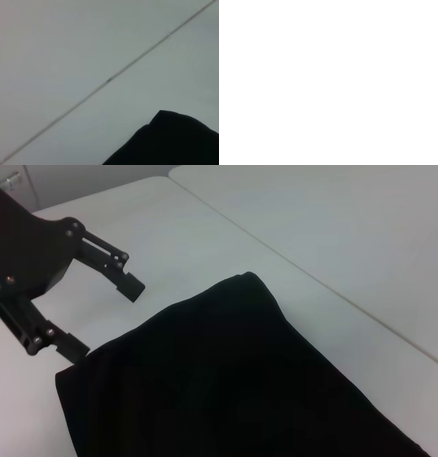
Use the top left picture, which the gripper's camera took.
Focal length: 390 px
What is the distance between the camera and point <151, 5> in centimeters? 75.1
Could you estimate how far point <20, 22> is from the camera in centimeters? 67.8
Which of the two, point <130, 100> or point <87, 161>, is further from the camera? point <130, 100>
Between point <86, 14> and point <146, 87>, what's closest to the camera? point <146, 87>
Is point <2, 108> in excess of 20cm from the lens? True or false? True
